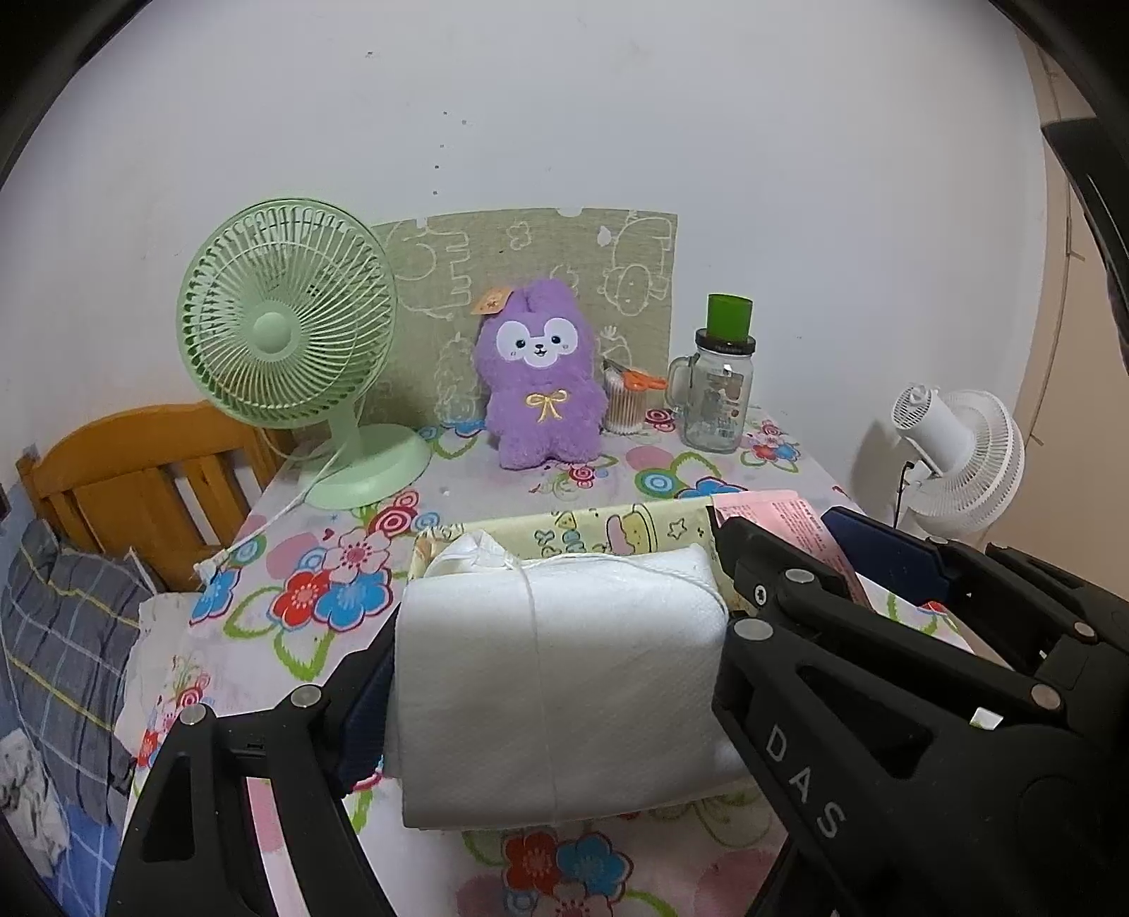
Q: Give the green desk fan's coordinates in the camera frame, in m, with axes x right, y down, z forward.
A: [-0.224, -0.159, 0.265]
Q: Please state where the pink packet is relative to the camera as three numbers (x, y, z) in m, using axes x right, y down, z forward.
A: [0.078, 0.007, 0.143]
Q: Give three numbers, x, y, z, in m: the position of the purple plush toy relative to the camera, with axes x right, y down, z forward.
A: [-0.037, -0.155, 0.455]
